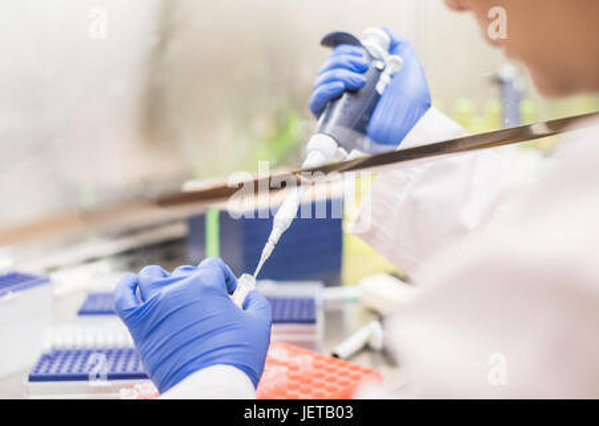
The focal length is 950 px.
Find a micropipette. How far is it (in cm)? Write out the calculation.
Pixel: (341, 121)
Endpoints: (256, 276), (386, 33)
Size in pixels = sqrt((386 - 256)^2 + (276 - 33)^2) = 276 px
Physical size: about 25.0 cm
Distance from the camera = focal length * physical size / size in pixels = 950 * 25.0 / 276 = 86.1 cm
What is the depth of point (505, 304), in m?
0.618
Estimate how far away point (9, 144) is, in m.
1.053
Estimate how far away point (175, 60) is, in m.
1.243
